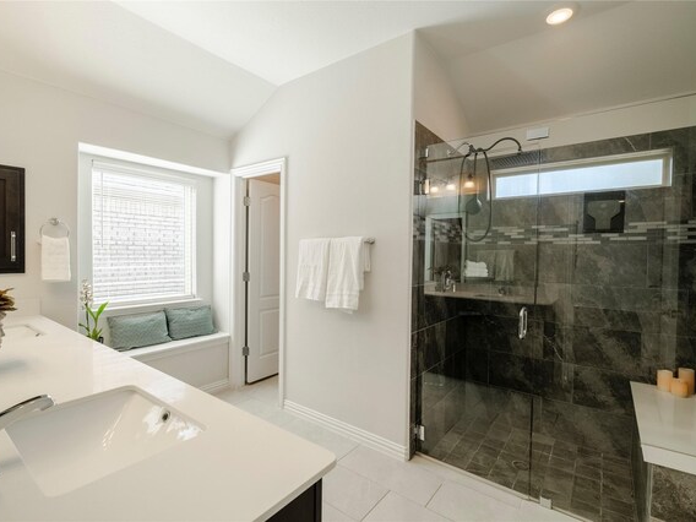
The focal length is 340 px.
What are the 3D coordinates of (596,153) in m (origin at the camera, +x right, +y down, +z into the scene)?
(1.87, -0.81, 2.66)

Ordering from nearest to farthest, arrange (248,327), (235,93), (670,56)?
(670,56) → (235,93) → (248,327)

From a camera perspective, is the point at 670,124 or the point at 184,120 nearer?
the point at 670,124

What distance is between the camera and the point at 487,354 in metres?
3.12

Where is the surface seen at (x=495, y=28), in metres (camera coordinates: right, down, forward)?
(0.93, -1.47, 2.21)

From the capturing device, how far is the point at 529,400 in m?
2.81

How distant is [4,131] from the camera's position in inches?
84.8

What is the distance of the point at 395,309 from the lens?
2.31 metres

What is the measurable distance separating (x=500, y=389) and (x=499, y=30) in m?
2.68

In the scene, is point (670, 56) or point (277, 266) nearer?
point (670, 56)

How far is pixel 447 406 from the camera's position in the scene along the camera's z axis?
8.59 ft

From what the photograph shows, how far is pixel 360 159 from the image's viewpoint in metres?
2.46

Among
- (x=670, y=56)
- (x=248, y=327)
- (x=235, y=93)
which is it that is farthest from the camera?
(x=248, y=327)

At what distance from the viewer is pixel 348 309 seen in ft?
7.89

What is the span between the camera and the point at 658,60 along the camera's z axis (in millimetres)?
2304

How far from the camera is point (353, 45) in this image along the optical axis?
2395 mm

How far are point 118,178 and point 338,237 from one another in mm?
2074

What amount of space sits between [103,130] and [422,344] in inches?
113

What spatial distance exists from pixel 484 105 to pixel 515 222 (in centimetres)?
101

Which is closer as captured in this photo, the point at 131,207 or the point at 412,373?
the point at 412,373

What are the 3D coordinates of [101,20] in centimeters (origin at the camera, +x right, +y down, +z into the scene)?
(-153, -149, 209)

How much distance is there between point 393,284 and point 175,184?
2445mm

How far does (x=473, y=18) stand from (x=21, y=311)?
3468 mm
